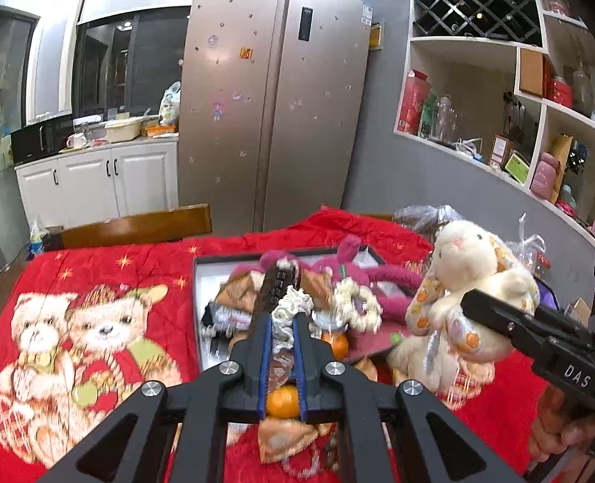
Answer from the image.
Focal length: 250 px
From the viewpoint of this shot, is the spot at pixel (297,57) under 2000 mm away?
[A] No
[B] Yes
B
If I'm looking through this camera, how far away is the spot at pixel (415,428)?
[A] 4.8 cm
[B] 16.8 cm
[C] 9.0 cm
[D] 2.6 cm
A
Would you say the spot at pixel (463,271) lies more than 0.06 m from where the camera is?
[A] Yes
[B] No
A
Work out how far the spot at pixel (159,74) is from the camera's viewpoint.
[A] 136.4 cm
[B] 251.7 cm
A
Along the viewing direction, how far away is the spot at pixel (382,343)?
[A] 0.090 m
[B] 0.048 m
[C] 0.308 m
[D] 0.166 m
C
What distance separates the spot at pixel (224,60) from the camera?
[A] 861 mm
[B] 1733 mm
A
